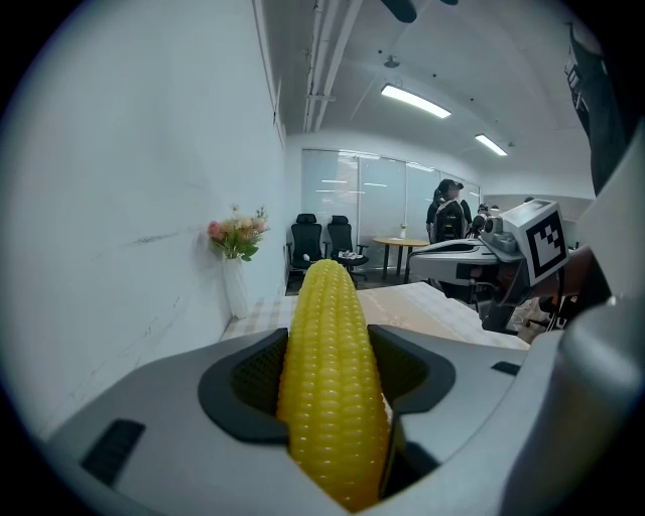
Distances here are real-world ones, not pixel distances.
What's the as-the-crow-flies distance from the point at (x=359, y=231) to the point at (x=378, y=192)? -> Around 81.7 cm, point to point.
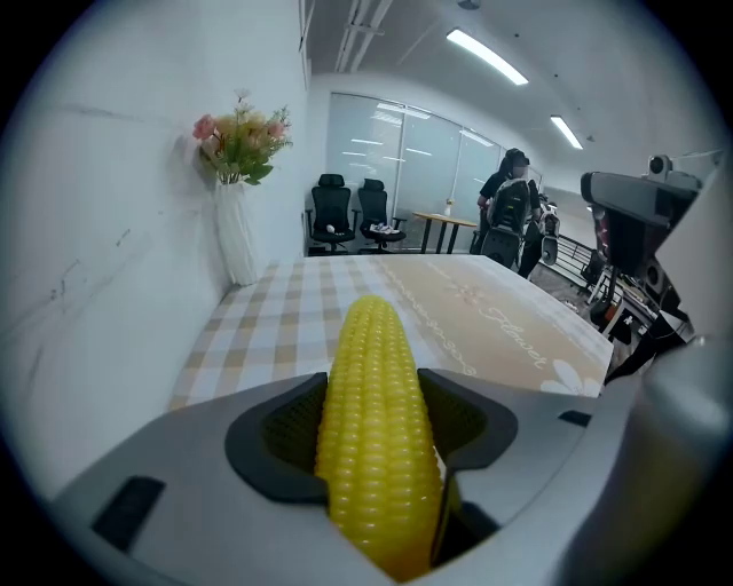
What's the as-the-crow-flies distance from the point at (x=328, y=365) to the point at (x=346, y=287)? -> Around 19.1 cm, point to point.
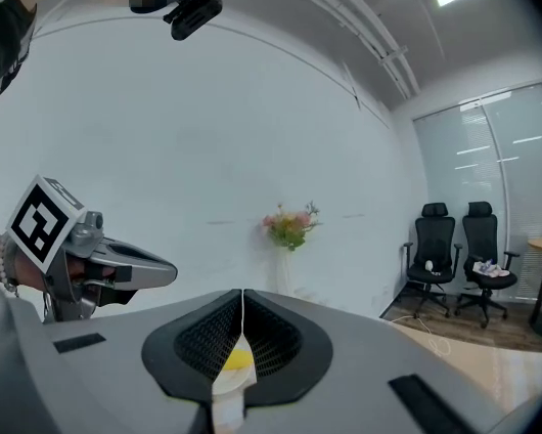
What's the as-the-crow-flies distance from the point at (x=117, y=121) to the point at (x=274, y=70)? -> Around 79.5 cm, point to point.
